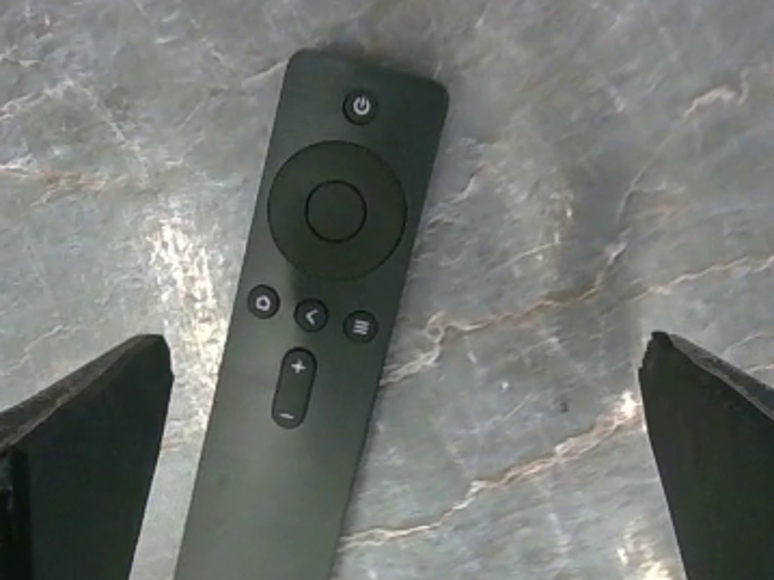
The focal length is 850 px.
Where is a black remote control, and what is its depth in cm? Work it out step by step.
Position in the image: (358, 128)
Opposite edges: (227, 340), (377, 377)
Apparent size = sqrt((377 - 227)**2 + (377 - 340)**2) = 154 px
Physical size ~ 3.7 cm
Depth = focal length * physical size / apparent size = 850 * 3.7 / 154 = 20.4 cm
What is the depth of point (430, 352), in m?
0.211
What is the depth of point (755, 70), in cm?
19.8
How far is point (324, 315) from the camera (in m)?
0.197
